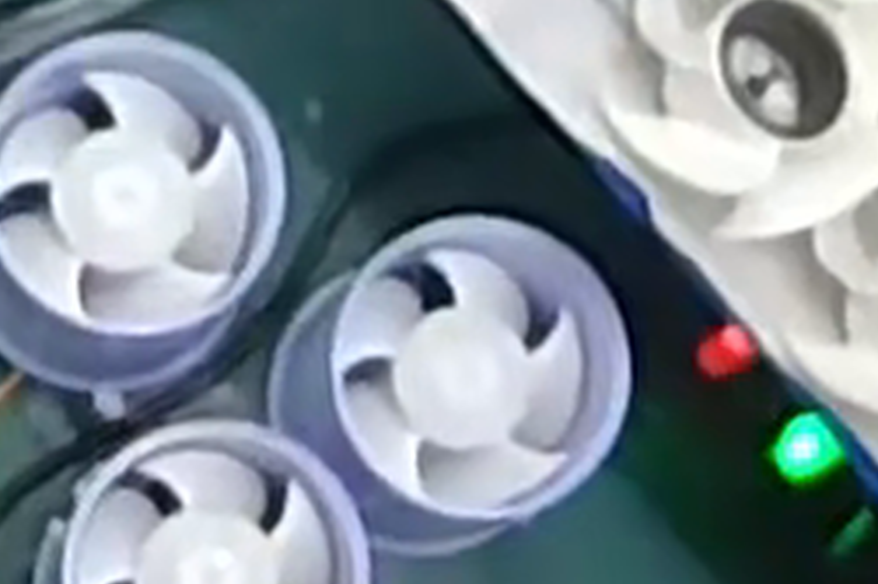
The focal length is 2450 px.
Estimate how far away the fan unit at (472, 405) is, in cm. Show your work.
Edge pixels: (326, 463), (596, 268)
True size: about 6.0 cm
Apparent size = sqrt((596 - 326)^2 + (463 - 268)^2) = 333 px
Depth = focal length * true size / apparent size = 2450 * 6.0 / 333 = 44.1 cm
